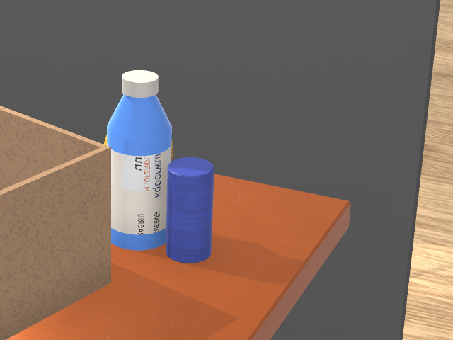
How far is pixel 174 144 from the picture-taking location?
153.8cm

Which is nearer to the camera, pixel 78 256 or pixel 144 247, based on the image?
pixel 78 256

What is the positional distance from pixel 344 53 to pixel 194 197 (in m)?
0.422

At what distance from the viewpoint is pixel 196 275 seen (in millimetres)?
1059

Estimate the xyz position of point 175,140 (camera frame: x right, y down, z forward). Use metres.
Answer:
(-0.060, -0.035, 1.535)

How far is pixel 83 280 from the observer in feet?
3.322

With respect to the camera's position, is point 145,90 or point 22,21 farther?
point 22,21

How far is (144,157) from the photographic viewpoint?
105.8 centimetres

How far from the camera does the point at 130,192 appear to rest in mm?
1072

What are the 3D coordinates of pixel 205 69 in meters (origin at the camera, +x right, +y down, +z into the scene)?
(-0.024, -0.116, 1.484)

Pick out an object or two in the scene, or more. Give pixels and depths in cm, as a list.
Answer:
- bottle (139,163): 106.0 cm

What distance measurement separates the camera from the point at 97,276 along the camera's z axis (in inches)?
40.36

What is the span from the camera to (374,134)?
1.435m

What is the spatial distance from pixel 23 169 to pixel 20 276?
134mm

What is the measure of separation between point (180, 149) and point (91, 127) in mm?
119

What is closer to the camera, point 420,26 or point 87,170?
point 87,170

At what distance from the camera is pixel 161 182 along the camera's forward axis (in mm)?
1076

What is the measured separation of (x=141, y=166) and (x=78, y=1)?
50.2cm
